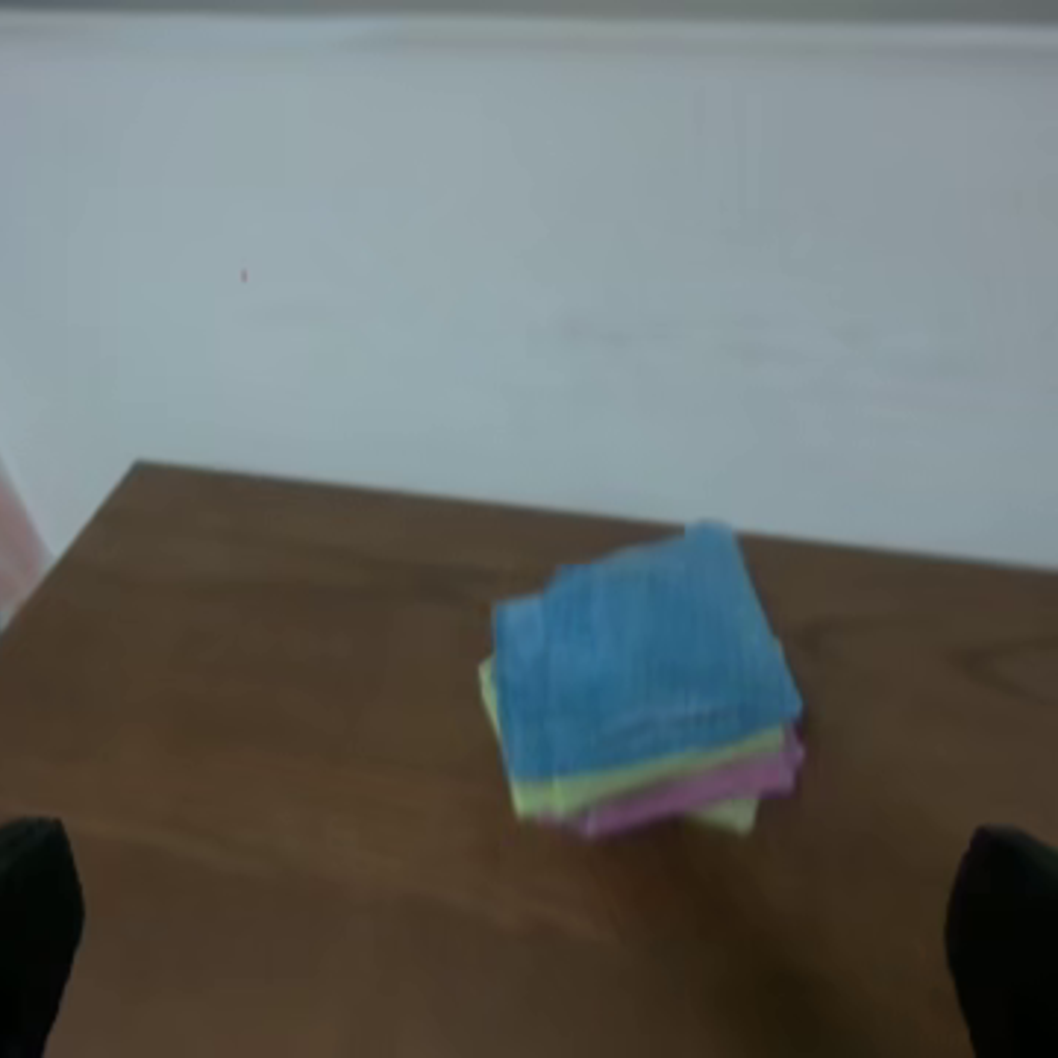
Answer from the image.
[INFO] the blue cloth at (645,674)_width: 15.7 cm
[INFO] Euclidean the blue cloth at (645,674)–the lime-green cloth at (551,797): 8.9 cm
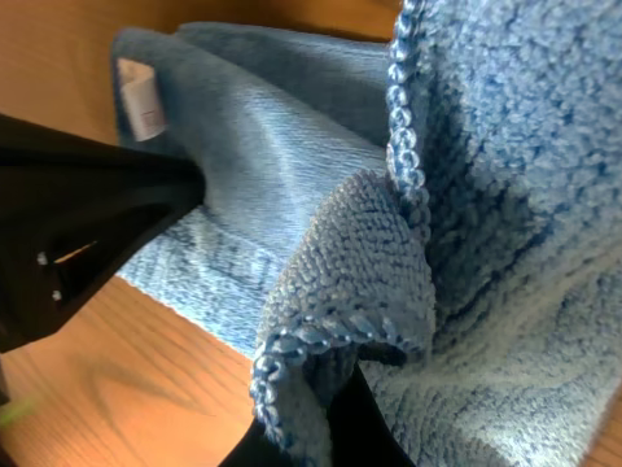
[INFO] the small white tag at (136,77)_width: 1.1 cm
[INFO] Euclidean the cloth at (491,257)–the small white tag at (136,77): 13.1 cm
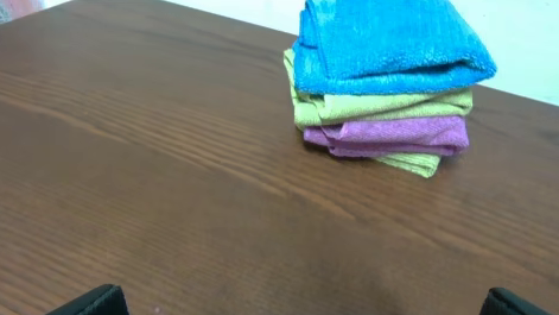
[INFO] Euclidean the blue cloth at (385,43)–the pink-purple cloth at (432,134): 9.2 cm
